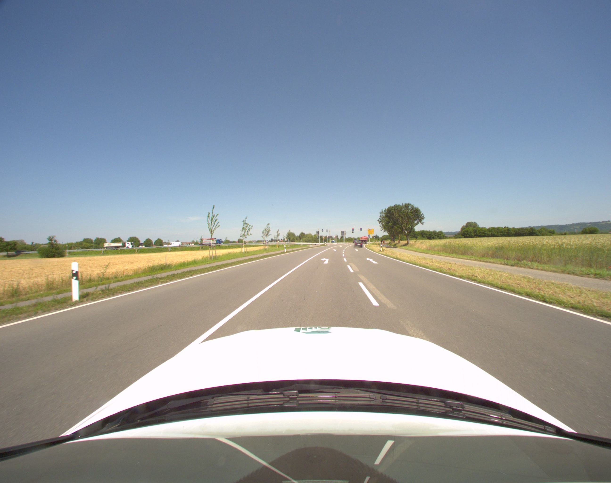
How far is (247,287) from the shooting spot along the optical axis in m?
7.54

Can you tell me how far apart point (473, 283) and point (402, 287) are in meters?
2.89

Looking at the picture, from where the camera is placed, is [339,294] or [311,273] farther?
[311,273]

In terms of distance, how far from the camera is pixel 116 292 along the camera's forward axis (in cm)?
703

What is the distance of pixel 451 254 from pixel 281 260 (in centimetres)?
1655

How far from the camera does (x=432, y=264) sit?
1362cm

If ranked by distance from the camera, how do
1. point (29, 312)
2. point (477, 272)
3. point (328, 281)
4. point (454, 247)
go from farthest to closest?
point (454, 247) > point (477, 272) > point (328, 281) > point (29, 312)

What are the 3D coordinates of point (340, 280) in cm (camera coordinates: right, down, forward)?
(121, 154, 889)

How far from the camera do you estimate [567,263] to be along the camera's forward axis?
12208 mm

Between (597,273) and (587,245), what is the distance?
3598 mm

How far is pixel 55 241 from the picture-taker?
63.3m

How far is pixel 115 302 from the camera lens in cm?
582

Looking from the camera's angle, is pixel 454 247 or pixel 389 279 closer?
pixel 389 279

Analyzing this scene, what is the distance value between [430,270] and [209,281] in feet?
33.8

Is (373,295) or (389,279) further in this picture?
(389,279)

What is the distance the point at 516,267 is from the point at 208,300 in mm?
15695

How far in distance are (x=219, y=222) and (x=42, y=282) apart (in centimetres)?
1658

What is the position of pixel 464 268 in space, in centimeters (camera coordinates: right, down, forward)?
(792, 142, 1174)

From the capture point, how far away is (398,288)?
23.6 feet

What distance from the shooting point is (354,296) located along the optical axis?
625 centimetres

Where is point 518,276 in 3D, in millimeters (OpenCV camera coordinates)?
(8331, 1425, 9149)

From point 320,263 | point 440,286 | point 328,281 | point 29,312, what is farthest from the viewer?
point 320,263

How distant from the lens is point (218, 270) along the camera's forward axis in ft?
40.8
